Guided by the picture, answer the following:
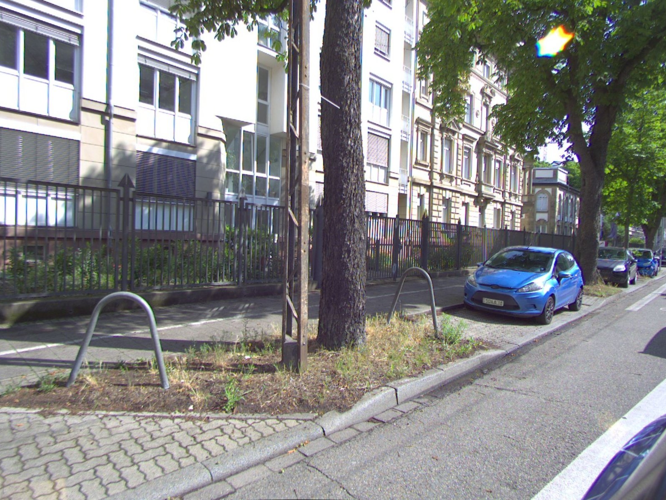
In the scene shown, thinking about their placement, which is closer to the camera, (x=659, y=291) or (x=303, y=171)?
(x=303, y=171)

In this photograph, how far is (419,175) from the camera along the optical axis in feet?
84.0

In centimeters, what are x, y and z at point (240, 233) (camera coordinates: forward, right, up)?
(880, -199, 34)

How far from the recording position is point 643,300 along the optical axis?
41.3ft

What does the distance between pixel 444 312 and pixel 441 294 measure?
1.87m

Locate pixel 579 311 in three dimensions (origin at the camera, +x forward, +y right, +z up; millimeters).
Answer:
(10192, 5761, -1389)

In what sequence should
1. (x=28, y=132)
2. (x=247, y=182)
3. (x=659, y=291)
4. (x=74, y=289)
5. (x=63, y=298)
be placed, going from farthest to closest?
(x=247, y=182) > (x=659, y=291) > (x=28, y=132) > (x=74, y=289) > (x=63, y=298)

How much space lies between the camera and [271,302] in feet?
26.8

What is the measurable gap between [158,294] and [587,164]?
13.1 metres

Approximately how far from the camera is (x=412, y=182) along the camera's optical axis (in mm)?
24843

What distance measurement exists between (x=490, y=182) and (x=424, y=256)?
2063cm

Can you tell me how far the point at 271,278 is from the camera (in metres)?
9.48

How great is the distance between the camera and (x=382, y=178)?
22979mm

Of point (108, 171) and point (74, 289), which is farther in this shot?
point (108, 171)

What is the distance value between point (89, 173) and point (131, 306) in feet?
22.1

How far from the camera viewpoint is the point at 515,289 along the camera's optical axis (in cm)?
837

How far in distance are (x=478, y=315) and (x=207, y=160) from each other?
10433 mm

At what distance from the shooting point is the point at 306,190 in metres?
4.12

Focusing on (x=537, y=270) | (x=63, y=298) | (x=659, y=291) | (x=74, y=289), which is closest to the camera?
(x=63, y=298)

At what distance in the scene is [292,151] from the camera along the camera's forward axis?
4.24 meters

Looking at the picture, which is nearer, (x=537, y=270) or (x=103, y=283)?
(x=103, y=283)

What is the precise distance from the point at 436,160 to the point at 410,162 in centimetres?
278

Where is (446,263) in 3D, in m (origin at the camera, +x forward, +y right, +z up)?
(15.98, 4.27, -0.49)
